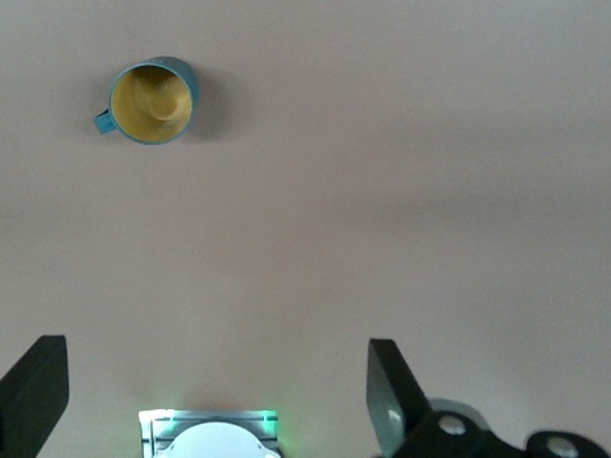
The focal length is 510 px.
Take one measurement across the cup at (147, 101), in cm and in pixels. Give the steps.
True size ≈ 9.0 cm
Endpoints: (138, 141), (159, 56)
Size in the image = √((159 − 138)² + (141 − 56)²) = 88 px
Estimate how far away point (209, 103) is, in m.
0.591
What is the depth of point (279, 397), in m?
0.720
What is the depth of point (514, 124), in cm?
60.3
